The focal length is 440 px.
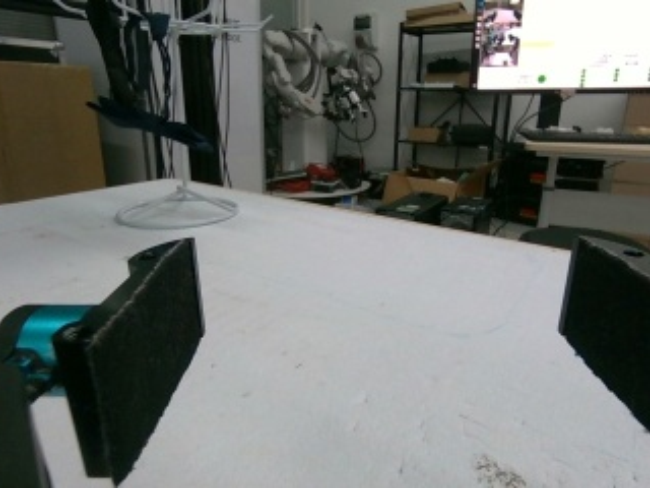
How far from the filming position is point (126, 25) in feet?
1.338

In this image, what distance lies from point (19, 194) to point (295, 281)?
1889mm

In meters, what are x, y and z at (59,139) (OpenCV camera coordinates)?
(-1.098, -0.434, 1.847)

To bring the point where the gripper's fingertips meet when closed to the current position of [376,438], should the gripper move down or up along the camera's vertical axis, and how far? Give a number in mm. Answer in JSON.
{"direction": "down", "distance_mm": 74}

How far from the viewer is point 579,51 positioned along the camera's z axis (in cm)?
145.1

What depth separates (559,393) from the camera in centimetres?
20.8

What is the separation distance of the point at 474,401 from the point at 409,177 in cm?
248.5

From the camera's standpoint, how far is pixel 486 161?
113.89 inches

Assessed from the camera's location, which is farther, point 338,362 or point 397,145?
point 397,145

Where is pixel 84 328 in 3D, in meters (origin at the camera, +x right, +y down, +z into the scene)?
(-0.033, 0.012, 0.061)

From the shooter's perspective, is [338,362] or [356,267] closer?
[338,362]

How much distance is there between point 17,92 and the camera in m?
1.699

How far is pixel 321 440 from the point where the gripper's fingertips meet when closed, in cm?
10.3

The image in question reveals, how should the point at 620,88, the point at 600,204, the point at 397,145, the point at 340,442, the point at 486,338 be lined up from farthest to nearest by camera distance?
the point at 397,145 > the point at 600,204 > the point at 620,88 > the point at 486,338 > the point at 340,442

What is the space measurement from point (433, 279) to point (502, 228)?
2.396 meters

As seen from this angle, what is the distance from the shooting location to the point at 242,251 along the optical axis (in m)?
0.401

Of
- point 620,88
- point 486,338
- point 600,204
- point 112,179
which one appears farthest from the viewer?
point 112,179

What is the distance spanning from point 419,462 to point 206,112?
1.306m

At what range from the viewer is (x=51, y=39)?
6.520 ft

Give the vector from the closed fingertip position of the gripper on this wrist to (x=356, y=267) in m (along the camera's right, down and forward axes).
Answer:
(0.015, 0.013, 0.252)

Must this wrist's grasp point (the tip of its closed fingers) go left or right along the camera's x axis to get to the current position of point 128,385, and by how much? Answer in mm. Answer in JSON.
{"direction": "left", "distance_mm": 42}

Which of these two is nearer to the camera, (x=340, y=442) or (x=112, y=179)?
(x=340, y=442)

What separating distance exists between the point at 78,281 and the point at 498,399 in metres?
0.301

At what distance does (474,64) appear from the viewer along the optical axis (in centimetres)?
159.2

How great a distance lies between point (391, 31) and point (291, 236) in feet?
10.249

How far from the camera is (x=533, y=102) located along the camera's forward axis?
2768mm

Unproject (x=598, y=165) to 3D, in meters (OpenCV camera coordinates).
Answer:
(1.445, -0.413, 2.283)
